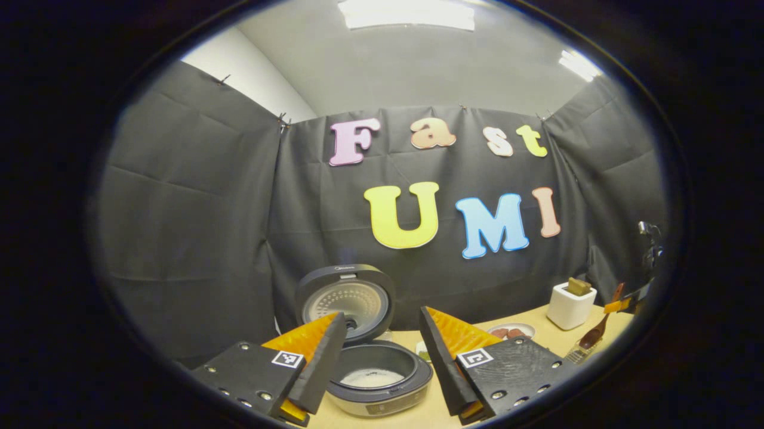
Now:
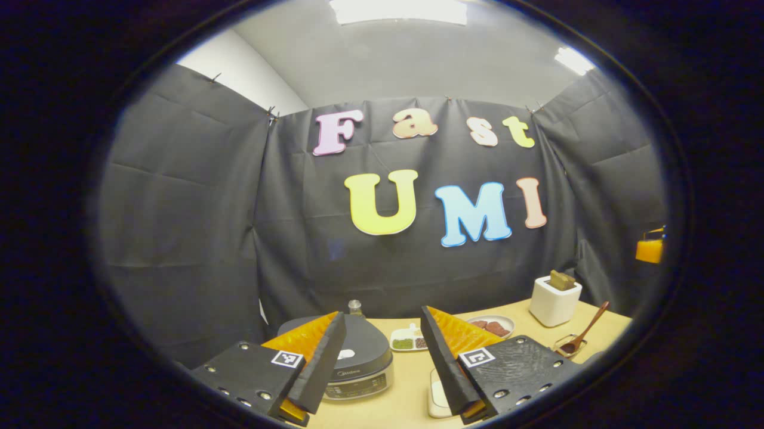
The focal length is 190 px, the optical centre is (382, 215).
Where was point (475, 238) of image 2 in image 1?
[495, 249]
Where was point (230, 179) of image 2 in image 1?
[242, 188]
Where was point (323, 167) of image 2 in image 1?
[340, 178]
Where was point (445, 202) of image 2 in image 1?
[466, 214]
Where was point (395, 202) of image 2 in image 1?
[417, 215]
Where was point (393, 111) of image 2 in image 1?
[409, 120]
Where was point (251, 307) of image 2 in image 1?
[266, 323]
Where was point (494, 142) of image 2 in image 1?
[510, 152]
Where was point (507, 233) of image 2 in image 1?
[525, 243]
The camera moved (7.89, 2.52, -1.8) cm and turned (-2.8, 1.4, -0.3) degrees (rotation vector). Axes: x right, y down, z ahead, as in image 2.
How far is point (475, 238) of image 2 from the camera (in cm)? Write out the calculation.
Match in image 1: (495, 249)
Lens distortion: too large to triangulate
Depth ≈ 83.5 cm
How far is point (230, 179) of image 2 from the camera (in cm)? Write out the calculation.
Match in image 1: (242, 188)
Lens distortion: too large to triangulate
Depth ≈ 75.9 cm
